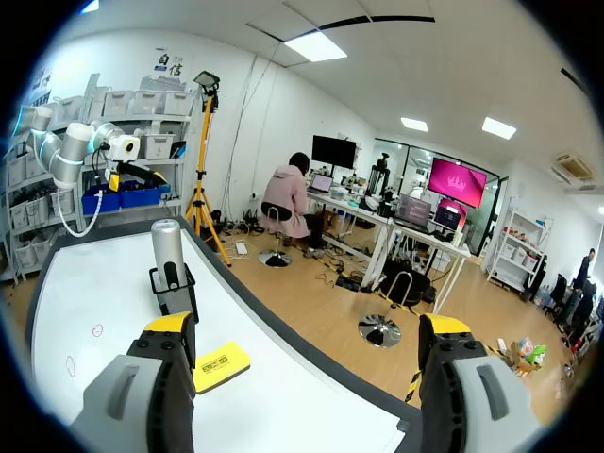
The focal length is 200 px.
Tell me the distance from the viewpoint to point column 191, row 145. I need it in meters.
Roughly 1.978 m from the viewpoint.
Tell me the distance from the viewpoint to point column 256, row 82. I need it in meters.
Roughly 2.287 m from the viewpoint.
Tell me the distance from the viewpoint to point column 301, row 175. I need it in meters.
Roughly 1.859 m from the viewpoint.
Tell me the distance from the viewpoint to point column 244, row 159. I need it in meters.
Roughly 2.704 m from the viewpoint.
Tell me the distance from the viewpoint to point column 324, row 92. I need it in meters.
Roughly 3.310 m from the viewpoint.
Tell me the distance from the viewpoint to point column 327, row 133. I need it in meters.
Roughly 3.818 m from the viewpoint.
